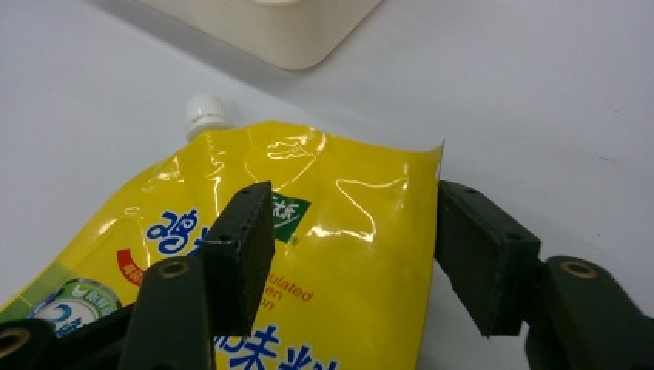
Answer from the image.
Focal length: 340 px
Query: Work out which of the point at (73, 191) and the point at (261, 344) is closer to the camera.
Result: the point at (261, 344)
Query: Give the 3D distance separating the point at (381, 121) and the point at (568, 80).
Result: about 0.105 metres
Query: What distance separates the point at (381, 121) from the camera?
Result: about 0.175 metres
